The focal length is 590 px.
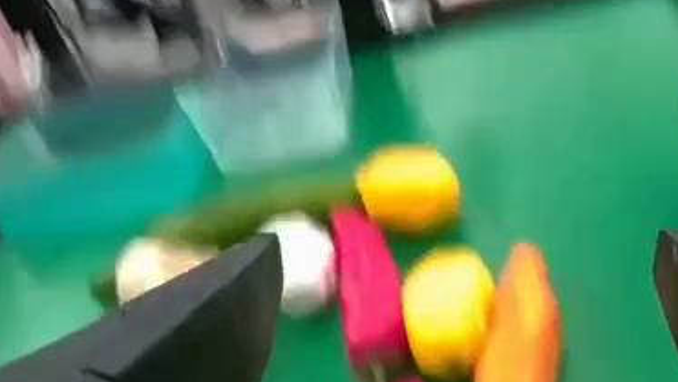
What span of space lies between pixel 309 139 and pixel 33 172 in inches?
8.98

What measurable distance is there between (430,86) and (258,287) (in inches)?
19.91

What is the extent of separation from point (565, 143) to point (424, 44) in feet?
0.903

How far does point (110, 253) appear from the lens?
490mm

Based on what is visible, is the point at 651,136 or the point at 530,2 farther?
the point at 530,2

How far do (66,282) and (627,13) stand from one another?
23.01 inches

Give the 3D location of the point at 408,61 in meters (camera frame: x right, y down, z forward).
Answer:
(0.077, -0.142, 0.640)

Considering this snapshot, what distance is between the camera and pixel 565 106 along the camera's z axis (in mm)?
478

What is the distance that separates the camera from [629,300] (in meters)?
0.303

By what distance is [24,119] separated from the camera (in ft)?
2.061

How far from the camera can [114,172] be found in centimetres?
51.6

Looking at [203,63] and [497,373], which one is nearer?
[497,373]

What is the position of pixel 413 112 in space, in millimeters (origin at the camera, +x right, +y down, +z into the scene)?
(70, -73, 542)

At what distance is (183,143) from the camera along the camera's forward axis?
532 mm

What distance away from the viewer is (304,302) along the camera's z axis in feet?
1.183

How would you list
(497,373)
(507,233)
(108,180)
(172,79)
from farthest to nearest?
(172,79)
(108,180)
(507,233)
(497,373)

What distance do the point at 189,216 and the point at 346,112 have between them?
19.1 centimetres

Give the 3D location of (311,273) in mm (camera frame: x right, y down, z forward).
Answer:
(-15, 48, 356)

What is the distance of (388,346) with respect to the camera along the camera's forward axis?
0.301m

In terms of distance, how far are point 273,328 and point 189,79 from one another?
0.537m

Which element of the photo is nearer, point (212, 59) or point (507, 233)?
point (507, 233)

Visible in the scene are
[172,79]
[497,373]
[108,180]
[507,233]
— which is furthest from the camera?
[172,79]

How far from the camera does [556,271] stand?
1.099 feet
